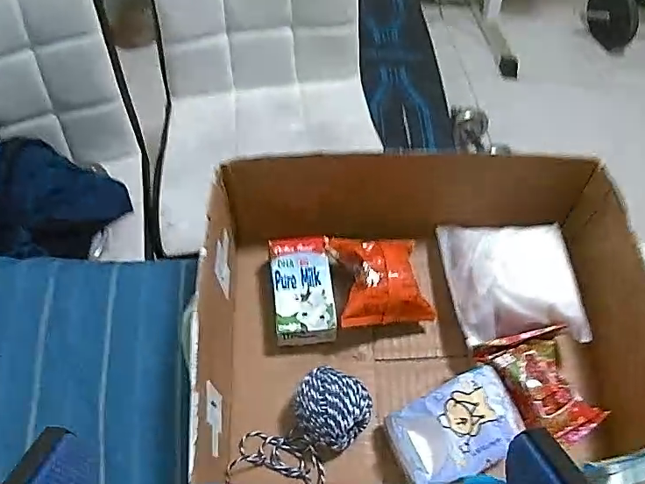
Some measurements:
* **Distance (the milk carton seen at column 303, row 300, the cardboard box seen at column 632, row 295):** 27.2 centimetres
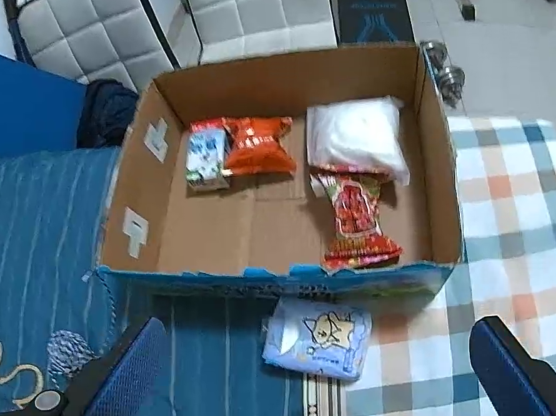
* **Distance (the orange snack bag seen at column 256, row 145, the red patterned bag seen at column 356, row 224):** 14.8 centimetres
